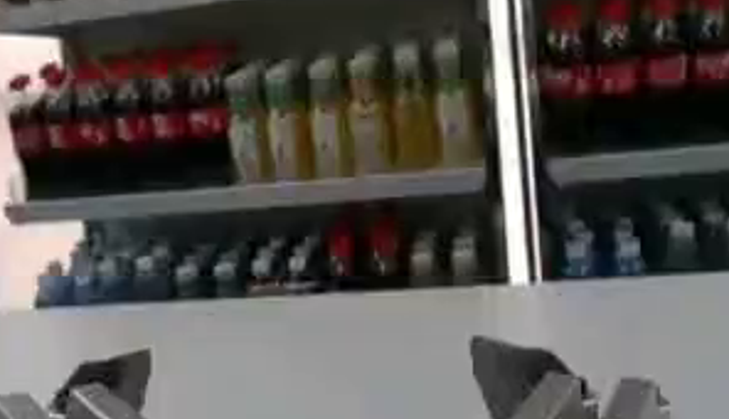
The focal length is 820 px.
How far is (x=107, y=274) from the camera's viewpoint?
4.834 feet

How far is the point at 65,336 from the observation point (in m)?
0.61

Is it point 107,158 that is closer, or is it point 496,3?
point 496,3

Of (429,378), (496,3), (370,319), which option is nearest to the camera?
(429,378)

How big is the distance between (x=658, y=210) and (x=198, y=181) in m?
0.79

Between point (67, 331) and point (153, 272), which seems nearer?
point (67, 331)

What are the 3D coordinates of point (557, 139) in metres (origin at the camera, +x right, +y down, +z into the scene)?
(0.302, -0.112, 1.323)

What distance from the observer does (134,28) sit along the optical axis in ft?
5.61

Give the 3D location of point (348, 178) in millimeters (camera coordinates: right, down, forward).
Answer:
(-31, -53, 1388)

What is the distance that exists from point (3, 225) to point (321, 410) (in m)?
2.01

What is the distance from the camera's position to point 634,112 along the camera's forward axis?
132.8 cm

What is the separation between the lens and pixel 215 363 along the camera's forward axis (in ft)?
1.74

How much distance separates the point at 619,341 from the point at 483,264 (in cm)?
91.1

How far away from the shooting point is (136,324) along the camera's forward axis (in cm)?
61.8

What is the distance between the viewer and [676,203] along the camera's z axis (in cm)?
146.5

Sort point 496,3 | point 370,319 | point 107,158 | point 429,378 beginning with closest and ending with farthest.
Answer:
1. point 429,378
2. point 370,319
3. point 496,3
4. point 107,158

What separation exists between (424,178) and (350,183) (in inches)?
4.81

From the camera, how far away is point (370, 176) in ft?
4.46

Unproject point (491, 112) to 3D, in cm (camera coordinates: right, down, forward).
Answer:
(18.4, -14.5, 122.8)

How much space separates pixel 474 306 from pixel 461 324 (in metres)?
0.03

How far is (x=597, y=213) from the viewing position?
1532 millimetres

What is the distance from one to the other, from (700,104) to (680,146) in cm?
7.5

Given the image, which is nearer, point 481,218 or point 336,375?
point 336,375
